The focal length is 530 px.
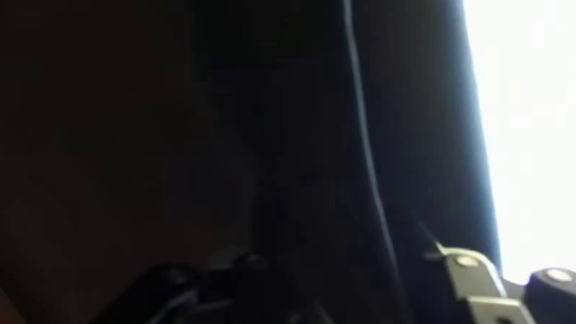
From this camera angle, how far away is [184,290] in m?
0.112

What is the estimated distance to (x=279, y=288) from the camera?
111 millimetres

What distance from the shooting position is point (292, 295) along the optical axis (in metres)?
0.107

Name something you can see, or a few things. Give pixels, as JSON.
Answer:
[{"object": "dark curtain", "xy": [412, 99]}]

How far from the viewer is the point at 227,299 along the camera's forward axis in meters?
0.118

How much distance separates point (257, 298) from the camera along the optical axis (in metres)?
0.107

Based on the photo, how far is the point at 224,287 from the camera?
123mm

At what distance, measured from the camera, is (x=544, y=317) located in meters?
0.122
